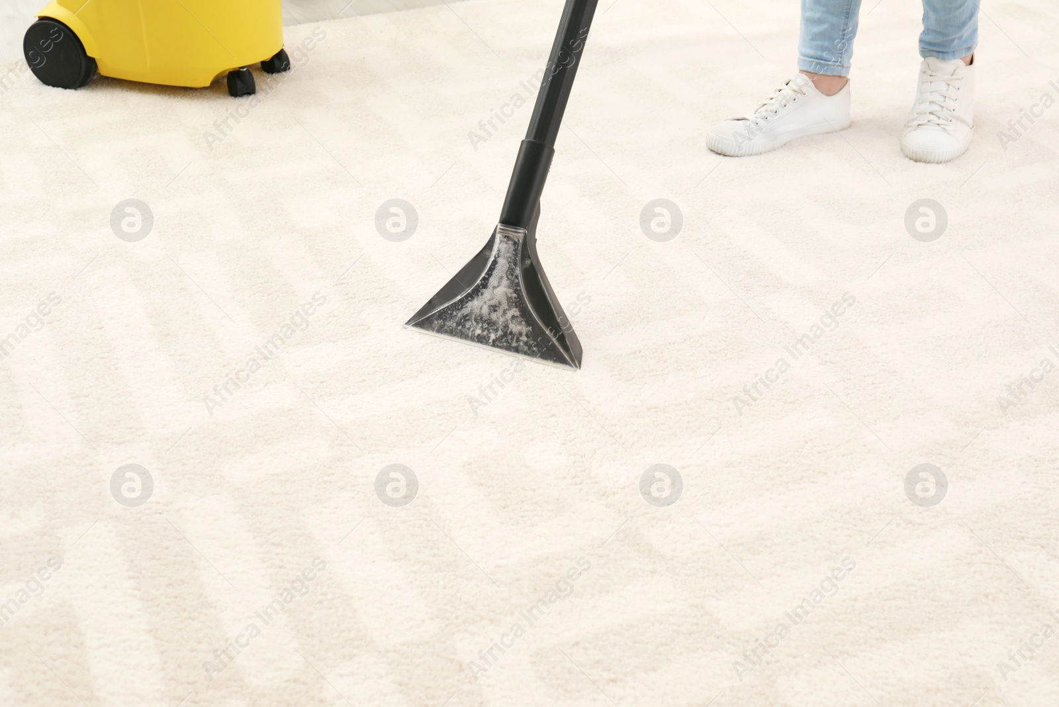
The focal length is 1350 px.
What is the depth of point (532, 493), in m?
1.600
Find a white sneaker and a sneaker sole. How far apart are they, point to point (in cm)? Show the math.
White sneaker: pixel (782, 118), depth ≈ 221.8 cm
Sneaker sole: pixel (765, 145), depth ≈ 221.1 cm
Difference across the image ≈ 5.3 cm
Depth difference = 221.8 - 221.1 = 0.7 cm
Total distance = √(difference across the image² + depth difference²) = √(5.3² + 0.7²) = 5.3 cm
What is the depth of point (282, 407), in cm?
167.0
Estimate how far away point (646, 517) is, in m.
1.581
